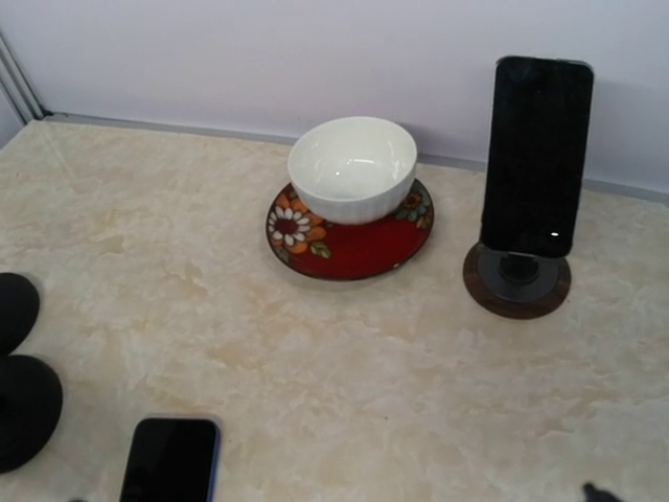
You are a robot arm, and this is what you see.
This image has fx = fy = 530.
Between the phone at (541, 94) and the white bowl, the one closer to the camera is the phone.
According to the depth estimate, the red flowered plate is 496 millimetres from the camera.
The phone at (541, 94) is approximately 68 millimetres in width.
